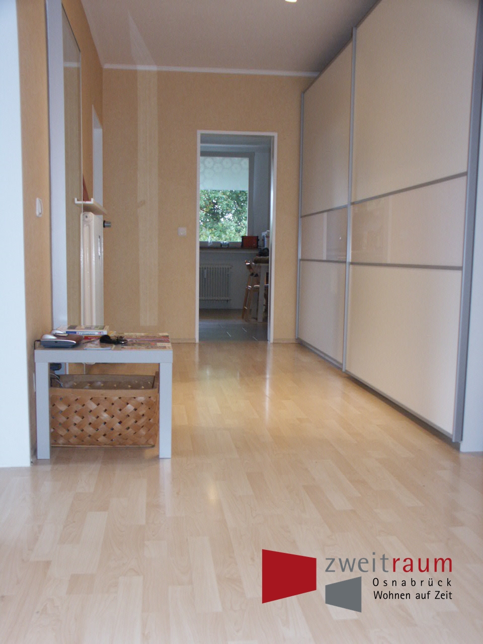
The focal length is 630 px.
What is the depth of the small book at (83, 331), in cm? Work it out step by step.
Opposite edges: (52, 330), (107, 332)
True size: about 25.6 cm
Apparent size = sqrt((107 - 52)^2 + (332 - 330)^2) = 55 px
Distance from the camera = focal length * true size / apparent size = 630 * 25.6 / 55 = 293.2 cm
